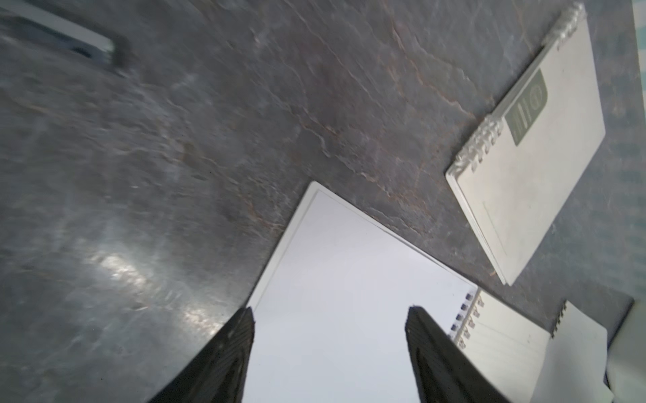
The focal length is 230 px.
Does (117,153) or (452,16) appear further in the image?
(452,16)

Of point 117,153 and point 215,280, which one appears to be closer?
point 117,153

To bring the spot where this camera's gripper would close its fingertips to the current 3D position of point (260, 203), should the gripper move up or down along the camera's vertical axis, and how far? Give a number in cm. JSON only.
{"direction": "up", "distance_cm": 4.6}

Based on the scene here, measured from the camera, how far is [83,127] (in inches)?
3.67

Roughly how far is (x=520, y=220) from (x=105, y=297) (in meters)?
0.315

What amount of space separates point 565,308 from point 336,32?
42.4cm

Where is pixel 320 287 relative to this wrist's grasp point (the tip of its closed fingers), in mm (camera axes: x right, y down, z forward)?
(-4, 6, 52)

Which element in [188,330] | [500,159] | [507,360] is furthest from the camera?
[507,360]

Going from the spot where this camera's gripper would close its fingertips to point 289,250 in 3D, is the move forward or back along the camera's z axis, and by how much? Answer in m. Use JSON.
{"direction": "forward", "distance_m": 0.040}

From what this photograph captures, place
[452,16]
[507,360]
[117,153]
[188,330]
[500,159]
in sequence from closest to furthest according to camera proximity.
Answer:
[117,153] → [188,330] → [452,16] → [500,159] → [507,360]

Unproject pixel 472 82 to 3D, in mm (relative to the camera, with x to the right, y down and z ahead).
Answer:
(115, -83, 177)

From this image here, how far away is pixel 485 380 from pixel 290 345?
0.115 m

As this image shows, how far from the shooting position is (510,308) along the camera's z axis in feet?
0.801

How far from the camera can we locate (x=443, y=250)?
19.0 cm

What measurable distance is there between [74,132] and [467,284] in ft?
0.913

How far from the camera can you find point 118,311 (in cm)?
10.7

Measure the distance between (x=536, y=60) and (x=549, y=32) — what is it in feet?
0.114

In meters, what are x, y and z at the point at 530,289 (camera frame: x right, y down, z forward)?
(0.231, 0.100, 0.256)

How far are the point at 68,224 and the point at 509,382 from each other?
41.5 centimetres

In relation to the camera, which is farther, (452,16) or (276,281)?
(452,16)

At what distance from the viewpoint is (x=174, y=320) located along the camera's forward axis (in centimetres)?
11.6

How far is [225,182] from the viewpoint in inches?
4.62

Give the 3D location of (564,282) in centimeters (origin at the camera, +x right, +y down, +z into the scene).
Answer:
(30.5, 10.5, 28.9)

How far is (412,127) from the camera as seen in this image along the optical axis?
159 mm

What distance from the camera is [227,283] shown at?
0.124 m

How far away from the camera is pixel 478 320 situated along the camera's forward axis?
22.2 centimetres

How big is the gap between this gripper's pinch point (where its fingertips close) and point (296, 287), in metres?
0.049
